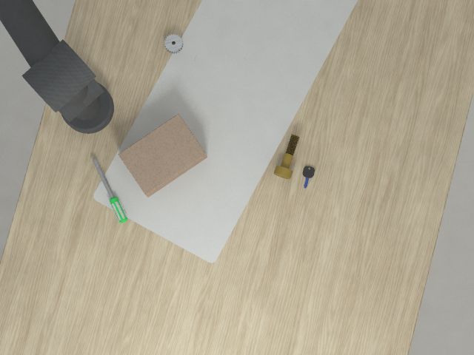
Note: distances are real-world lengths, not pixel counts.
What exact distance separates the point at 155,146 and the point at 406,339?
54.1cm

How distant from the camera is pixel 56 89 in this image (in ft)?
4.351

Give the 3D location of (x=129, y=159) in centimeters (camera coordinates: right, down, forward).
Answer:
(-18.0, -3.0, 167.7)

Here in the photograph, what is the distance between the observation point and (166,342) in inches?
67.03

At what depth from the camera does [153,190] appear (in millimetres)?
1680

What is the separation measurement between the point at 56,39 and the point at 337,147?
0.578 metres

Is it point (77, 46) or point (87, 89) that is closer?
point (87, 89)

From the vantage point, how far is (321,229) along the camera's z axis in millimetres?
1721

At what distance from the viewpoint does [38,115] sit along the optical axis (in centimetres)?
253.1

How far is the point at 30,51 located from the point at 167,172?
15.80 inches

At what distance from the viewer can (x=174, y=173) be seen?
167.5 cm

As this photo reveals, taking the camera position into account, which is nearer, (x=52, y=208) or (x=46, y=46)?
(x=46, y=46)

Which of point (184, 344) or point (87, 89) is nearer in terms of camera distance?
point (87, 89)

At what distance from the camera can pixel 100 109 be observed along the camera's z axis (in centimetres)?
170.3

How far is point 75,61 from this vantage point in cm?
132.5

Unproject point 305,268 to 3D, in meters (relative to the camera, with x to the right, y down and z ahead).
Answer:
(0.118, 0.157, 1.715)

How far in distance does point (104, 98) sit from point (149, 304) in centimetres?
36.0
